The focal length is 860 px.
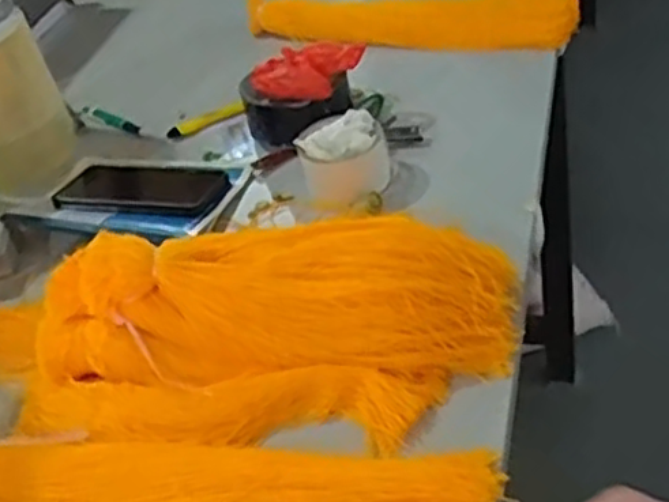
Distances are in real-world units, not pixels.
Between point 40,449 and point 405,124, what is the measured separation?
476 millimetres

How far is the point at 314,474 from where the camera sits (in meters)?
0.565

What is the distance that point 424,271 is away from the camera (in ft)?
2.095

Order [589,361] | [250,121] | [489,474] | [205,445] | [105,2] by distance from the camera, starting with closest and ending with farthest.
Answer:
[489,474]
[205,445]
[250,121]
[105,2]
[589,361]

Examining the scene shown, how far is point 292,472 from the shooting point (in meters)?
0.570

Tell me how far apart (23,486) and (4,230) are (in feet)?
0.994

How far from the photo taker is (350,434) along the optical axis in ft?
2.024

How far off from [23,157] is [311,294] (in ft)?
1.544

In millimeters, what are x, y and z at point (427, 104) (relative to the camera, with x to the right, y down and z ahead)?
(102, -162, 932)

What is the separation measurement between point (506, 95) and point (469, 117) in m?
0.047

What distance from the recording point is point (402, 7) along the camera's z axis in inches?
40.81

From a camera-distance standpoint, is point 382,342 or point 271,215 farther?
point 271,215

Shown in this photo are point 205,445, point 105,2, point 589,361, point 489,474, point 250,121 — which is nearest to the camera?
point 489,474

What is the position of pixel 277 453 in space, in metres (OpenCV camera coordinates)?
(-0.038, 0.135, 0.583)

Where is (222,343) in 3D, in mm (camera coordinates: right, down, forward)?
(-83, 69, 653)

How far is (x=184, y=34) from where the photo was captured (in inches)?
51.32

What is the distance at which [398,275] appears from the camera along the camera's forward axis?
0.636 m

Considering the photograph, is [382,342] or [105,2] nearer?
[382,342]

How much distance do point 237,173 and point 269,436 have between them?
335 millimetres

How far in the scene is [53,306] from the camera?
2.244 feet

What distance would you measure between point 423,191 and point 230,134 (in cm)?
25.2

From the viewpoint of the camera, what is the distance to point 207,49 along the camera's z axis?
1319 millimetres

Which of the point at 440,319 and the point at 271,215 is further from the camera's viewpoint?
the point at 271,215
